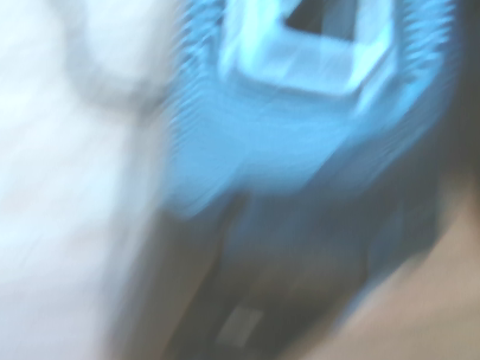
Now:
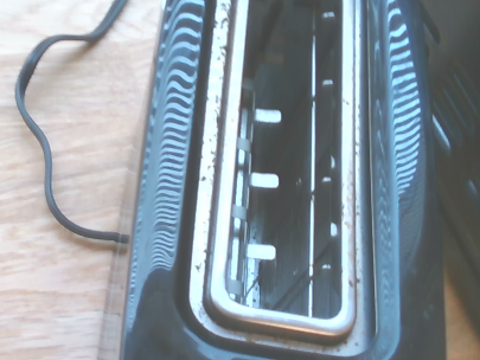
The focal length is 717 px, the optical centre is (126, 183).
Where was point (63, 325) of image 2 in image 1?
[79, 188]
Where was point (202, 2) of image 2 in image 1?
out of view
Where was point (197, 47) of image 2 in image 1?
out of view
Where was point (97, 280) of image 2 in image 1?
[109, 151]
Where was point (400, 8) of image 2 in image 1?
out of view
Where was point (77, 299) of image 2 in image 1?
[91, 167]
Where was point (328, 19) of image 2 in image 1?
out of view
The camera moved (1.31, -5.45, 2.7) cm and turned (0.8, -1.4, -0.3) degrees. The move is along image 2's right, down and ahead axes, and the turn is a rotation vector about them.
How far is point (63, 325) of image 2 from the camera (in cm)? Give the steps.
Match in image 1: (79, 188)
Lens distortion: small
Without the rotation = (79, 188) rotated by (-0.8, 1.4, 0.3) degrees = (97, 198)
Parallax in y = 198 - 325 = -127 px
Pixels from centre = 198 - 183 = 15 px
Depth = (focal length * move down - pixels from centre * move ahead) / parallax = (717 * (-5.45) - 15 * 2.7) / (-127) = (-3907.65 - 40.5) / (-127) = -3948.15 / (-127) = 31.1 cm
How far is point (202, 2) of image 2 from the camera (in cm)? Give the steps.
Match in image 1: out of view, so can't triangulate
Depth ~ 21.3 cm
